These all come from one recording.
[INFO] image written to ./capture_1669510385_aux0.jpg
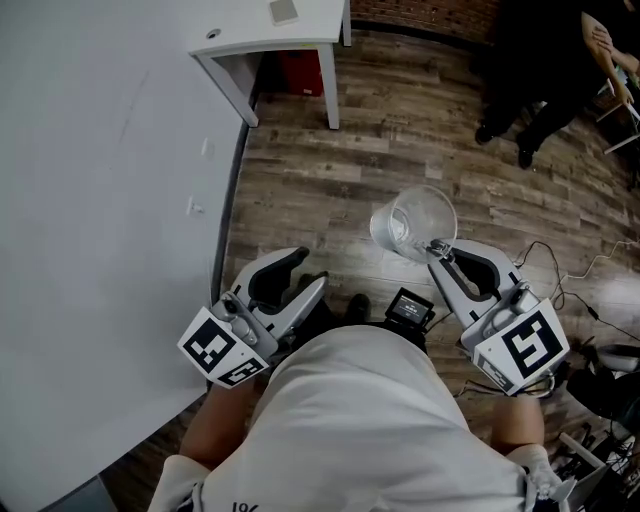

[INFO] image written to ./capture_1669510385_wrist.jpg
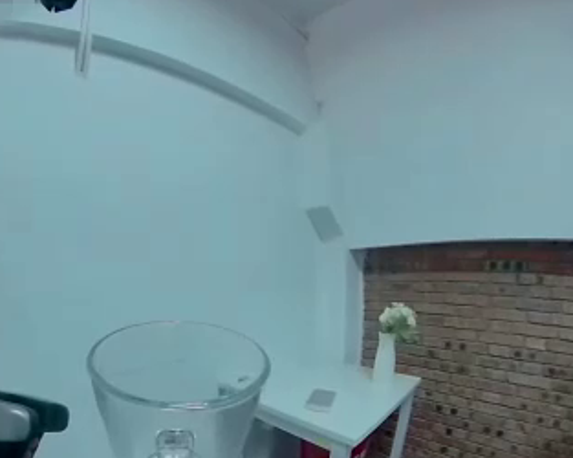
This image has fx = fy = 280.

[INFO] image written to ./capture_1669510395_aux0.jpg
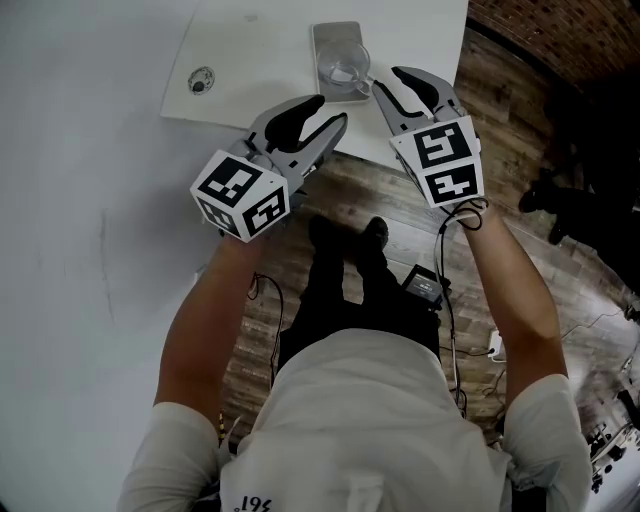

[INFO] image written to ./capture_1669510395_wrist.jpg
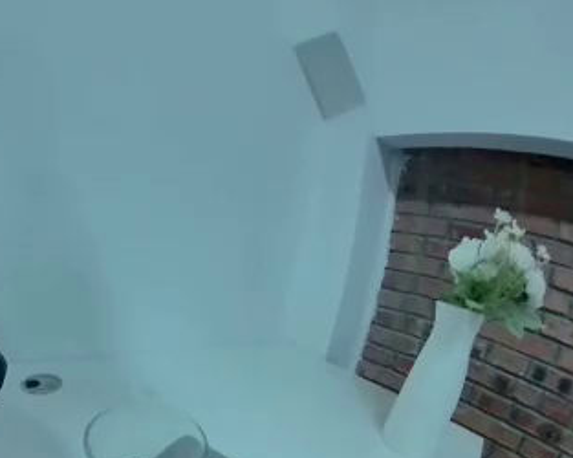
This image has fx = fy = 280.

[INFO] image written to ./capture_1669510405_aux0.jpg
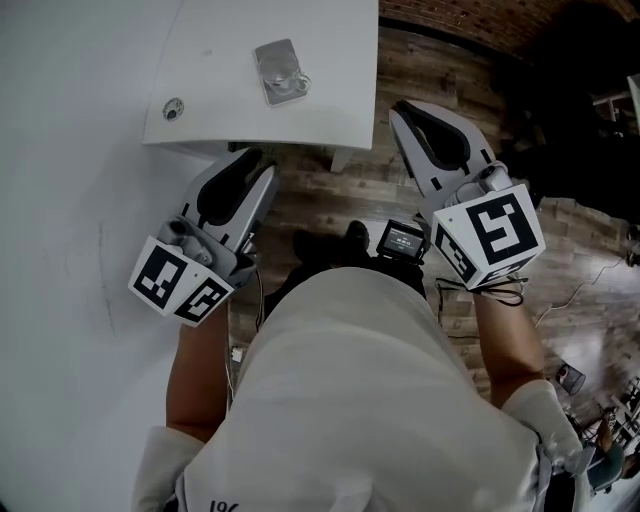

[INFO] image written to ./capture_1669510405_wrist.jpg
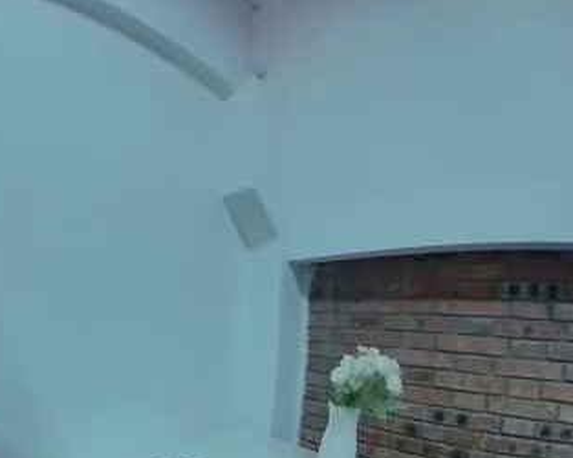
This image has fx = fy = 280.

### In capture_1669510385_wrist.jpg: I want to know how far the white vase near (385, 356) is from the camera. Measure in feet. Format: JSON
{"result_ft": 4.0}

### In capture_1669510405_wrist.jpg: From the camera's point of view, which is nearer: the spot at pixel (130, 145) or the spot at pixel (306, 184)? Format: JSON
{"result": "spot at pixel (130, 145)"}

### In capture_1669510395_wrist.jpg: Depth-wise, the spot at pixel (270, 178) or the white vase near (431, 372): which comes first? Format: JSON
{"result": "white vase near (431, 372)"}

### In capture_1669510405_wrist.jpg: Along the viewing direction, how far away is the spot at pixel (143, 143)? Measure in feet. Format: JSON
{"result_ft": 2.6}

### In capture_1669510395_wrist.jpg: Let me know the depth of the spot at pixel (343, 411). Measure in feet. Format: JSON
{"result_ft": 1.6}

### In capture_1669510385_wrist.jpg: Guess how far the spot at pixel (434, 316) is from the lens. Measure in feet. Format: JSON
{"result_ft": 5.1}

